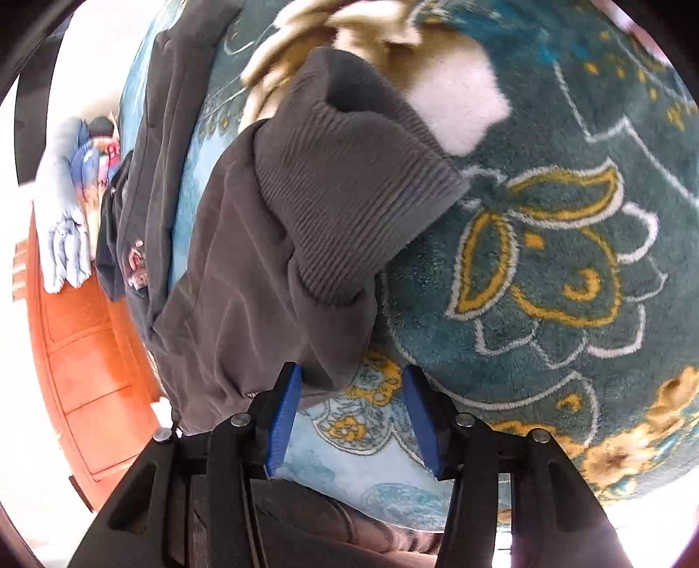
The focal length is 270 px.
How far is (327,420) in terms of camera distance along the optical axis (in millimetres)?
152

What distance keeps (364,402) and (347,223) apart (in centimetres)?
9.2

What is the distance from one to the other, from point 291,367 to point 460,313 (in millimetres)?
71

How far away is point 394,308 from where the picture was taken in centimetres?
10.2

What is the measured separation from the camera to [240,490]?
4.8cm

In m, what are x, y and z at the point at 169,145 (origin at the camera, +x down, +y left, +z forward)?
(-0.143, 0.165, 0.174)

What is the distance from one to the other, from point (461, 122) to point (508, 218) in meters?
0.031

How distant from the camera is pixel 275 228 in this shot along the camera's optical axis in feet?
0.315

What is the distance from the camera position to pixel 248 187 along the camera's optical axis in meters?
0.094

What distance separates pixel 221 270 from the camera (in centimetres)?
15.7

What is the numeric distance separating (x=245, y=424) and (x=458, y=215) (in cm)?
9.2

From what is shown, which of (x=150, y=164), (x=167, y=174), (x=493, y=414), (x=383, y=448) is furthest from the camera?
(x=150, y=164)

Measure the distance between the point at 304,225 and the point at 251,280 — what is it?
0.240 feet

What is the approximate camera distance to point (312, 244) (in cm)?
8.1

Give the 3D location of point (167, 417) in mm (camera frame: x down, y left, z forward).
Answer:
(432, 668, 752)

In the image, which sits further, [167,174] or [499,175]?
[167,174]

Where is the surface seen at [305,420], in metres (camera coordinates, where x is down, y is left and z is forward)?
(0.081, 0.029, 0.167)

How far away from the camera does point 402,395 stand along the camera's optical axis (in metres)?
0.113

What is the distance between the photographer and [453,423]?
0.073 m

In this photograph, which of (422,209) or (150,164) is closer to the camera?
(422,209)

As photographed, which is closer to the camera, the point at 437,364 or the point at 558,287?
the point at 558,287

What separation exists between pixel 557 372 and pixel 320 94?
11.6 cm

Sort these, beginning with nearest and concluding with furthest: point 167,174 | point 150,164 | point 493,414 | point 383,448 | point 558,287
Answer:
point 558,287 → point 493,414 → point 383,448 → point 167,174 → point 150,164
